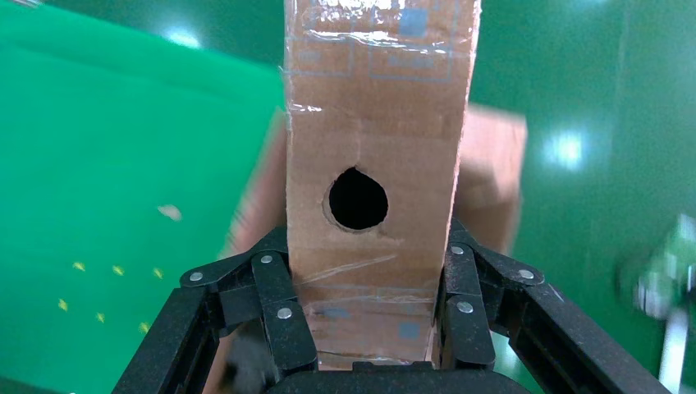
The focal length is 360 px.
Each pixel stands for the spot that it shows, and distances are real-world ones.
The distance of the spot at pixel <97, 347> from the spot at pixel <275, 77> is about 508mm.
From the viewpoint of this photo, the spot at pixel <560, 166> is 595mm away.
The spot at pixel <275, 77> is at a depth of 563mm.
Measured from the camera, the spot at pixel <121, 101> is 557mm away.
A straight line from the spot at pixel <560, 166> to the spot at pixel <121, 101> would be 719mm long.
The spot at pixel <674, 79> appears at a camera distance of 601mm.
